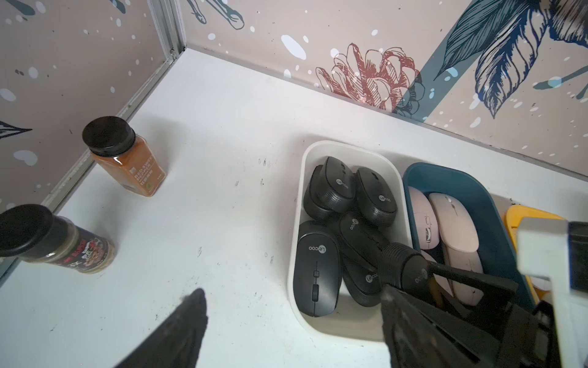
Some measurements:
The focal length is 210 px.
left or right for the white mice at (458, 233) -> From what I can see, right.
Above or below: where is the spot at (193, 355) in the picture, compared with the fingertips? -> The spot at (193, 355) appears below the fingertips in the picture.
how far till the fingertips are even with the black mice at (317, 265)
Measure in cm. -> Around 11.3 cm to go.
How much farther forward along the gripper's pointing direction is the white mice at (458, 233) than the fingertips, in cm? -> Estimated 19.6 cm.
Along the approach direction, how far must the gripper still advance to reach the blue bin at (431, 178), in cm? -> 27.3 cm ahead.
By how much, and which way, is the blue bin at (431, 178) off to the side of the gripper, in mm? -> 254 mm to the right or so.
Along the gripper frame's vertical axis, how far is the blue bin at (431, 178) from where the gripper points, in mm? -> For the arm to point straight at the blue bin at (431, 178), its up/down shift in gripper coordinates is 79 mm down.
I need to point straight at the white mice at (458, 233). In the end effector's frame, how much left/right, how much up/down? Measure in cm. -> The alignment correction needed for the white mice at (458, 233) in gripper coordinates is 26.6 cm to the right and 13.2 cm down.
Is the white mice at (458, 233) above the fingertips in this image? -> Yes.
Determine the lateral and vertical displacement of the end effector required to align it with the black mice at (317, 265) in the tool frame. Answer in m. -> Move 0.030 m to the right and 0.106 m down.
